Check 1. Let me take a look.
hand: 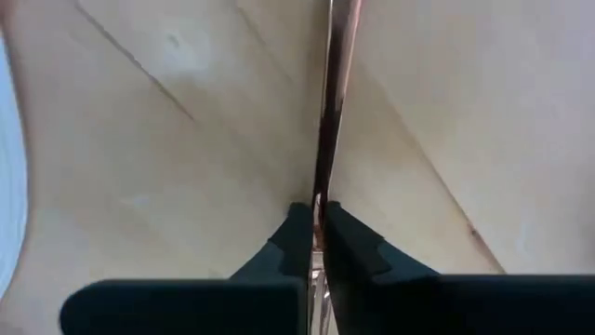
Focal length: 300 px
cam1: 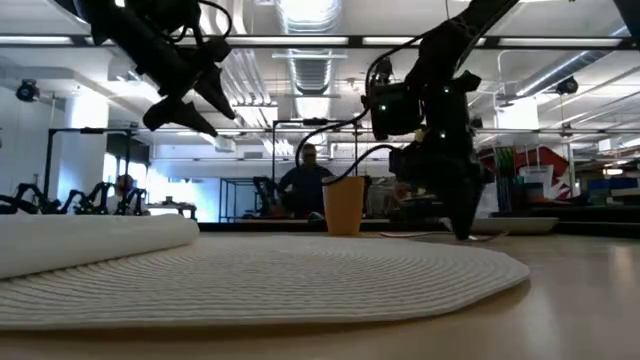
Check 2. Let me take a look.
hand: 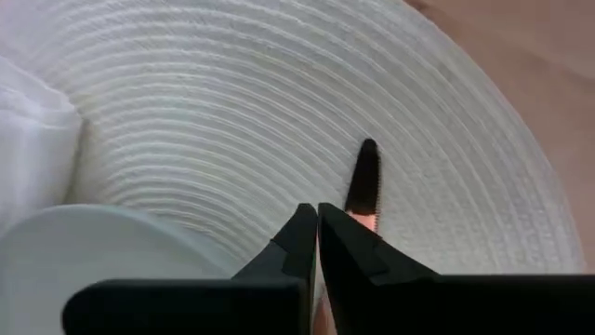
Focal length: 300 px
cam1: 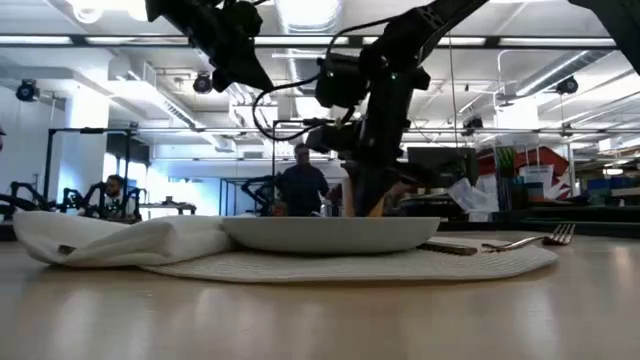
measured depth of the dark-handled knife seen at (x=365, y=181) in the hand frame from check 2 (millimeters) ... 126
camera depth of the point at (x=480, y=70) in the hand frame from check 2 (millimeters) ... 111
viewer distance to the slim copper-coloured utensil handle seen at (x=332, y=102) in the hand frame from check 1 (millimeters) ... 97
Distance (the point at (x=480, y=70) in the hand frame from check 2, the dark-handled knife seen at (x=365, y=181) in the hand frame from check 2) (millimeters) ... 59
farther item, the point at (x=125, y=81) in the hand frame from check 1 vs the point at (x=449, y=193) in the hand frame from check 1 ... point at (x=449, y=193) in the hand frame from check 1
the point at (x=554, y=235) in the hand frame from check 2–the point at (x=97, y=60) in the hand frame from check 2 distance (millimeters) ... 215
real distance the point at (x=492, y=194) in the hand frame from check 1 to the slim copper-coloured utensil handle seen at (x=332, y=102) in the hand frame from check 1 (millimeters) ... 72
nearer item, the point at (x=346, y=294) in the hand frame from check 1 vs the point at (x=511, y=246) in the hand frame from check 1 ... point at (x=346, y=294) in the hand frame from check 1
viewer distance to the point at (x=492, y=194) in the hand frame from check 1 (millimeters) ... 113
